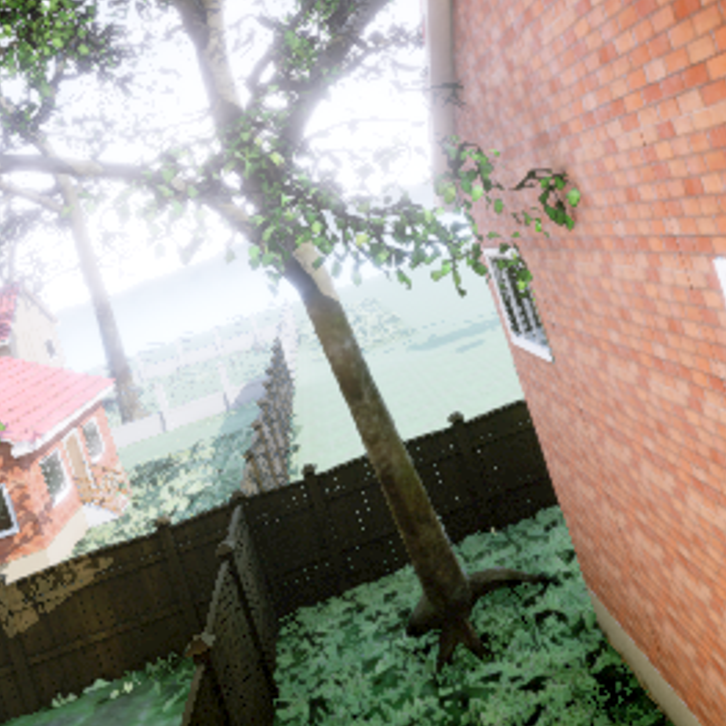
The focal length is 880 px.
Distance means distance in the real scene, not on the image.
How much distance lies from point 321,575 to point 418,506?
4.55m

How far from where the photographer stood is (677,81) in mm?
4898

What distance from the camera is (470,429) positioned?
17962 mm

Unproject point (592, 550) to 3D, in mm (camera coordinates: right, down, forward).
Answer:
(3050, 2349, 12210)

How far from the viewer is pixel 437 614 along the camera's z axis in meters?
14.6

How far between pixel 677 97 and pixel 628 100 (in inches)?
28.7

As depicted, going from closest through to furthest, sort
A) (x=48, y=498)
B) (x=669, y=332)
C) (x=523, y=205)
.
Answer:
(x=669, y=332) → (x=523, y=205) → (x=48, y=498)

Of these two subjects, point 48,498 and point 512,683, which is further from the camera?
point 48,498

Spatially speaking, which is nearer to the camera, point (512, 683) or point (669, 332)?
point (669, 332)

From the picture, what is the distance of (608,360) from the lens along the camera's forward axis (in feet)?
27.3

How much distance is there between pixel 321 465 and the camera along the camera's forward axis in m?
28.3

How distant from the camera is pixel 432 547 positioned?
14402mm

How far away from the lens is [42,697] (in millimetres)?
18126

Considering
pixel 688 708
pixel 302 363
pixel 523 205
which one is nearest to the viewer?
pixel 523 205

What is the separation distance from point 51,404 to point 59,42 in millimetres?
18272

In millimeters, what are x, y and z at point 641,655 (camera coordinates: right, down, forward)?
(3420, 3418, 11482)

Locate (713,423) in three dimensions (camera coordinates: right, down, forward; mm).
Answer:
(2508, 386, 6390)

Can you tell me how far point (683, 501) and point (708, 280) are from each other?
2759 mm

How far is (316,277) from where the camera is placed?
44.6ft

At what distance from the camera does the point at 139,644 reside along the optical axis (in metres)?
18.1

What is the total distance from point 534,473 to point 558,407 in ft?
24.0

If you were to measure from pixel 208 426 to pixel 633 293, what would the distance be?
36.0 metres

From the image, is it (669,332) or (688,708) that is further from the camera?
(688,708)
